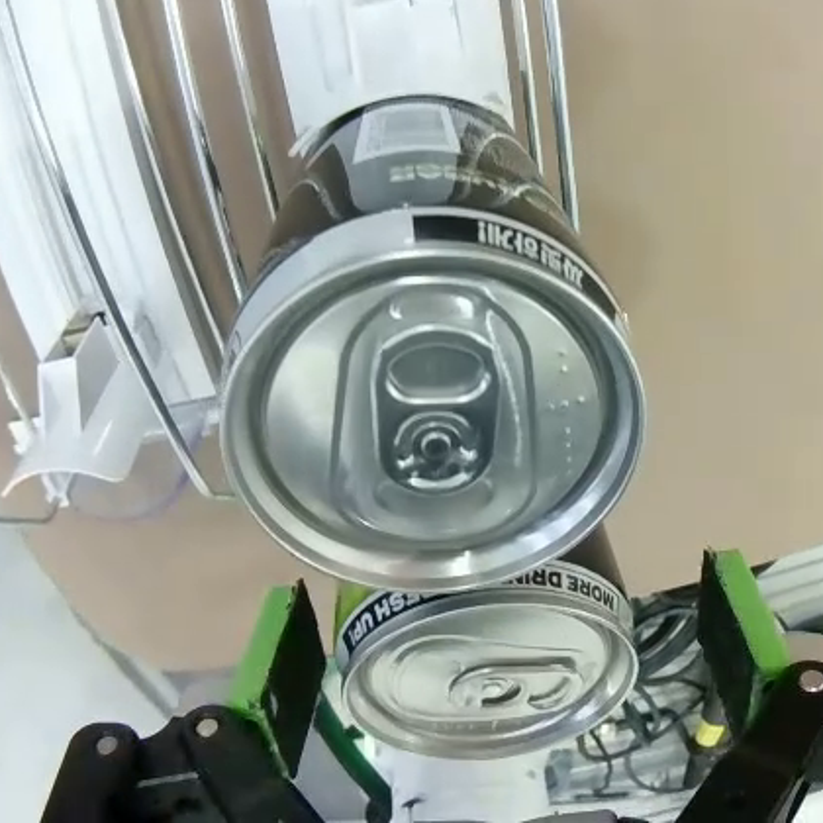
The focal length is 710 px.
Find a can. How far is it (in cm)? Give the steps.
Pixel: (434, 402)
Edges: (228, 470), (585, 254)
Size in pixels = √((585 − 228)² + (470 − 254)²) = 417 px
True size ≈ 5.5 cm
Depth = focal length × true size / size in pixels = 710 × 5.5 / 417 = 9.4 cm
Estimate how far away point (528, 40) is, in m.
0.195
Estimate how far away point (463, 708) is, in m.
0.127
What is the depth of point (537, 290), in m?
0.081
